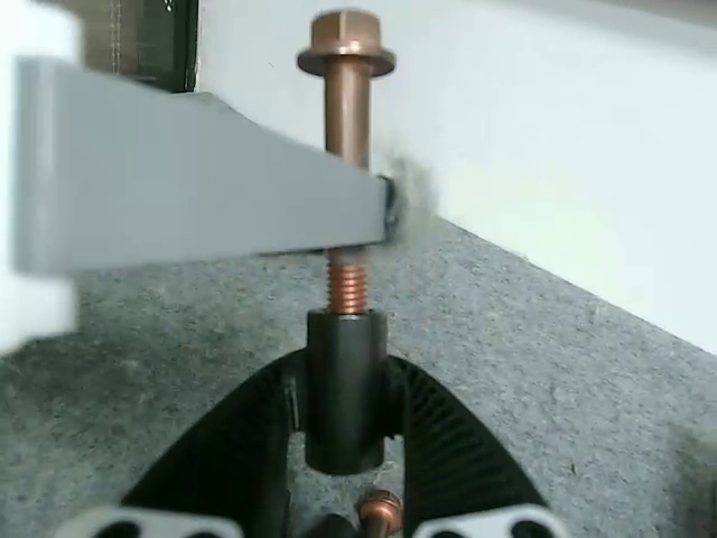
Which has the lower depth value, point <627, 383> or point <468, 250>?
point <627, 383>
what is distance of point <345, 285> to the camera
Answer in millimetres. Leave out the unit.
122
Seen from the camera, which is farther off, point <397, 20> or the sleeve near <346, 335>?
point <397, 20>
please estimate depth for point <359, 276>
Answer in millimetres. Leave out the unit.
122
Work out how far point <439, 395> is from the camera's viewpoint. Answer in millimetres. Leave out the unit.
113
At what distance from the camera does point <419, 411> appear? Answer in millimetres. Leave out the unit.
108
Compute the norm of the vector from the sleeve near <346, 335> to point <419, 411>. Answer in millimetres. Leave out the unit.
24
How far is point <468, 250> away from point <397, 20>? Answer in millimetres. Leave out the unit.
238
